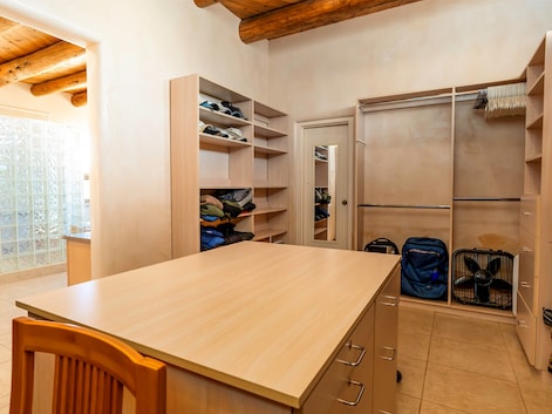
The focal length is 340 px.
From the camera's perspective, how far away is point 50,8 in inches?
75.1

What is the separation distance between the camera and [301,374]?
0.66 m

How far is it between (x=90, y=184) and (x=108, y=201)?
6.8 inches

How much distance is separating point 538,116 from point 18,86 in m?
5.85

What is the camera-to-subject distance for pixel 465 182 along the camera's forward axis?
3594mm

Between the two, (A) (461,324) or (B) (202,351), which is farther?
(A) (461,324)

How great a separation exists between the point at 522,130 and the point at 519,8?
107 cm

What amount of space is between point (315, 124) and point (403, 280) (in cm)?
198

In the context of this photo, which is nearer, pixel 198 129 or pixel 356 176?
pixel 198 129

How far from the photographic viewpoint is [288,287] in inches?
48.3

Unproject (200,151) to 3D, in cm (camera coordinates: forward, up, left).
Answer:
(324, 53, 73)

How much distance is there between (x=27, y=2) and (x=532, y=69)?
11.2 ft

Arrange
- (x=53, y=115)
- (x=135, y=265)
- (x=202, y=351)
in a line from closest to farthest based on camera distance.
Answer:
(x=202, y=351)
(x=135, y=265)
(x=53, y=115)

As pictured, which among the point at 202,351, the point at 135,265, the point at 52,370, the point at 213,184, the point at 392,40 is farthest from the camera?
the point at 392,40

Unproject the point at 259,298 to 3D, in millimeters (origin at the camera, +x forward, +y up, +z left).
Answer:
(1099, -293, 57)

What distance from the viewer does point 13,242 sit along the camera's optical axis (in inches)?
158

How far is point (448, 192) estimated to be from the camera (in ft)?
12.0

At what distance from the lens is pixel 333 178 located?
4.17 m

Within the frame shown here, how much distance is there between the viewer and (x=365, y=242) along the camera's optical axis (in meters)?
4.03

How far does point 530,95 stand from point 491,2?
1182mm

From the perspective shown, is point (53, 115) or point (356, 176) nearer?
point (356, 176)

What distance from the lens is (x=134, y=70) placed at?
2.48 m

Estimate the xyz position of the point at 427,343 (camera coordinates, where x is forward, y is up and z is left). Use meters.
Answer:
(2.71, -1.03, -1.13)
